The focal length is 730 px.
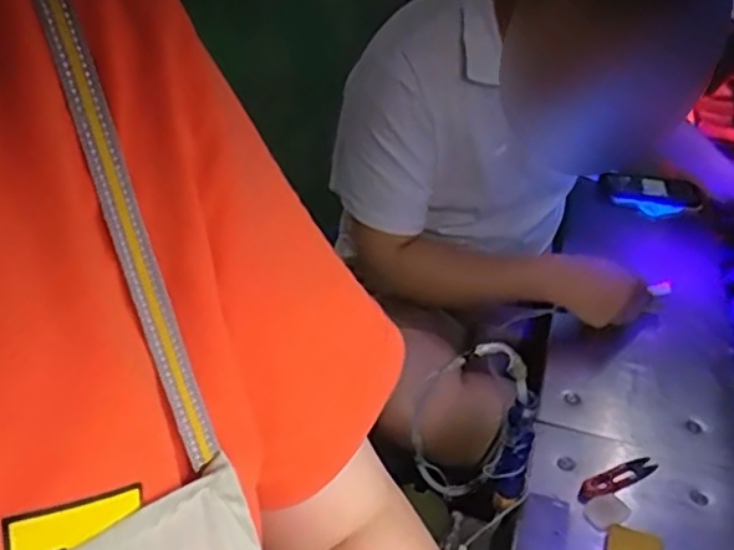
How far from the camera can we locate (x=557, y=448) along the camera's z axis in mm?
808

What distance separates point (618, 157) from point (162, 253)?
3.834 ft

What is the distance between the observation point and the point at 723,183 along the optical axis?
3.671 feet

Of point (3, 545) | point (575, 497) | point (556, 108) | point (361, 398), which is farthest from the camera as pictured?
point (556, 108)

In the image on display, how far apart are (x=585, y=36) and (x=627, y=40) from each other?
11.0 cm

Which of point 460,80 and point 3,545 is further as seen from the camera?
point 460,80

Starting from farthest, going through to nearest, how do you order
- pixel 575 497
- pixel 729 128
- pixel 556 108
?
1. pixel 729 128
2. pixel 556 108
3. pixel 575 497

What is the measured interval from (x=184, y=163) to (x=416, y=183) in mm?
739

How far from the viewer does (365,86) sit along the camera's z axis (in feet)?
3.071

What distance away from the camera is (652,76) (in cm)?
104.7

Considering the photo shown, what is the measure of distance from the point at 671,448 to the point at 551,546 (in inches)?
8.48

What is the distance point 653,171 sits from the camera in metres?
1.366

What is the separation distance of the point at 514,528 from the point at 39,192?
64.2 centimetres

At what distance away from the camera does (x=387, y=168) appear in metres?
0.929

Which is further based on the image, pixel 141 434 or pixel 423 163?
pixel 423 163

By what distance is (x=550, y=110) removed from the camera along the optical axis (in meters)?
1.337

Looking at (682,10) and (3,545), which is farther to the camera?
(682,10)

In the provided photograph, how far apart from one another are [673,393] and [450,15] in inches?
21.32

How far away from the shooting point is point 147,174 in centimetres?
20.1

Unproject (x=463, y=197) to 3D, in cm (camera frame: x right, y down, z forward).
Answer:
(13.5, -10.9, 101.6)

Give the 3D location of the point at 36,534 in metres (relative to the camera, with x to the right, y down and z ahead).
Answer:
(-0.074, 0.058, 0.163)

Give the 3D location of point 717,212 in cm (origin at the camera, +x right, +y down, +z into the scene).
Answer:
(61.8, -11.1, 128.1)

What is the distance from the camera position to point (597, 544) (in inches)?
27.91
